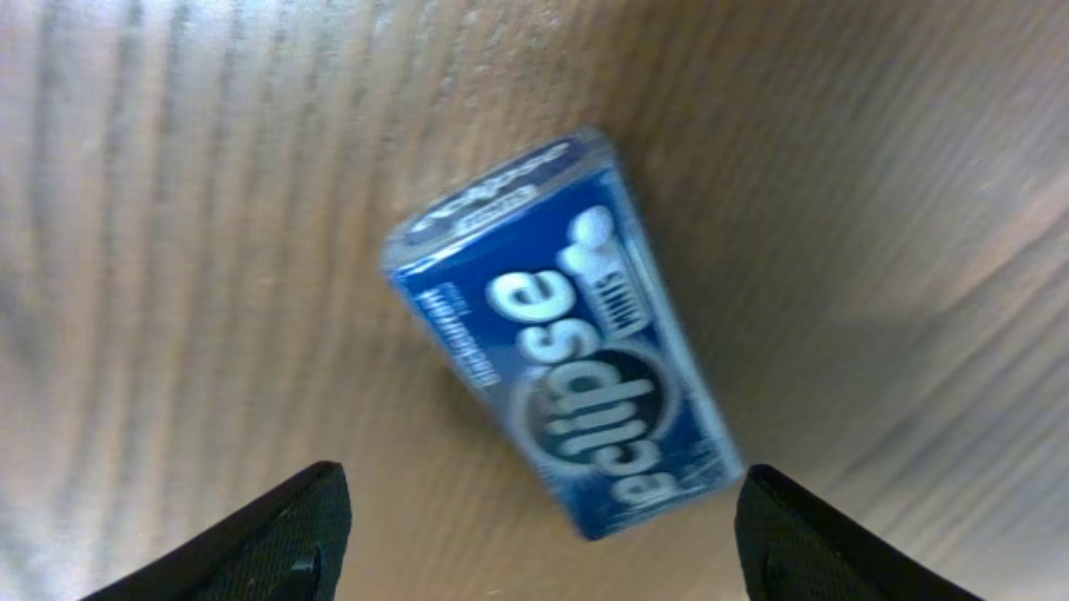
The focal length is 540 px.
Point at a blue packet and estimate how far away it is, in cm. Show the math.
Pixel: (518, 266)
Endpoints: (469, 384), (668, 301)
Span in the image = √((668 − 469)² + (384 − 301)²) = 216 px
Physical span ≈ 3.6 cm
Depth = focal length × physical span / span in the image = 540 × 3.6 / 216 = 9.0 cm
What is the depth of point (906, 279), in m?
0.122
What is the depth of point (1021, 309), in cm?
13.1
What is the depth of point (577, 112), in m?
0.096
